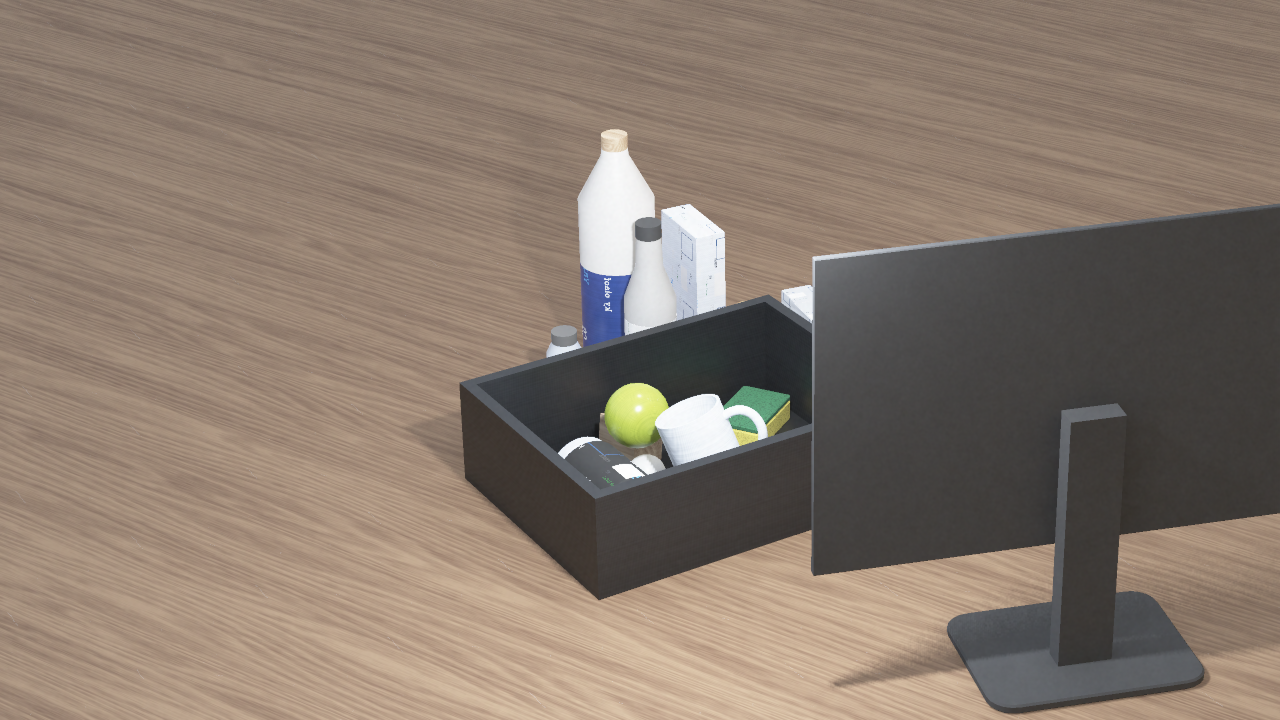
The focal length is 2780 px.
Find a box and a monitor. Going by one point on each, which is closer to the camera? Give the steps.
Box: pixel (693, 260), depth ≈ 324.8 cm
Monitor: pixel (1049, 426), depth ≈ 260.5 cm
Depths: 260.5 < 324.8
Answer: monitor
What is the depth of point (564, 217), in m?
3.696
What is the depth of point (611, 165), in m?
3.137
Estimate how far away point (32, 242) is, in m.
3.667
